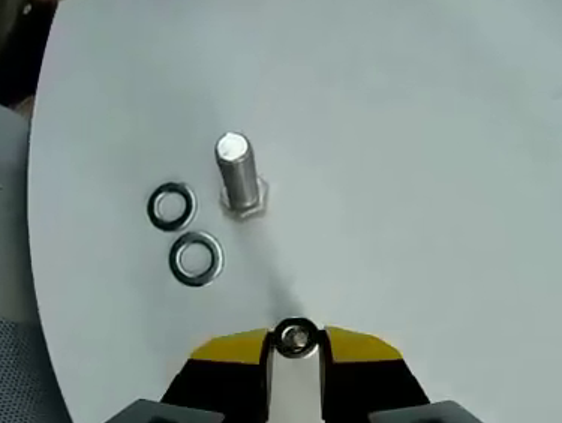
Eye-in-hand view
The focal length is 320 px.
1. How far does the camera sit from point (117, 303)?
Roughly 7.3 inches
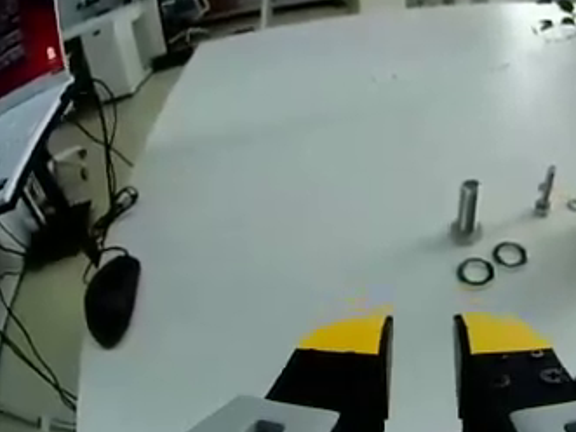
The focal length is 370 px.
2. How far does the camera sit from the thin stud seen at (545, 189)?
Roughly 12.4 inches
